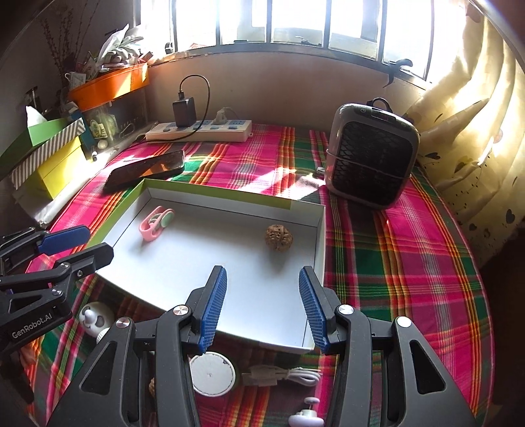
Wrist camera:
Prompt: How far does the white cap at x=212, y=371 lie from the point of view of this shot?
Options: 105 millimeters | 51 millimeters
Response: 105 millimeters

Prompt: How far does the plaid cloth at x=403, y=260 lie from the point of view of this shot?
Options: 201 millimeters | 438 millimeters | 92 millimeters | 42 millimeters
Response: 201 millimeters

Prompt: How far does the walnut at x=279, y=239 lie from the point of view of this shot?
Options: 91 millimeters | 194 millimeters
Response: 194 millimeters

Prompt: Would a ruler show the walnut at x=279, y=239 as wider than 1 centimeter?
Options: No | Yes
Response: Yes

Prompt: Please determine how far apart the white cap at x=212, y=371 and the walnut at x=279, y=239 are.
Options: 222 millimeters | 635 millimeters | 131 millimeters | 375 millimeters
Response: 131 millimeters

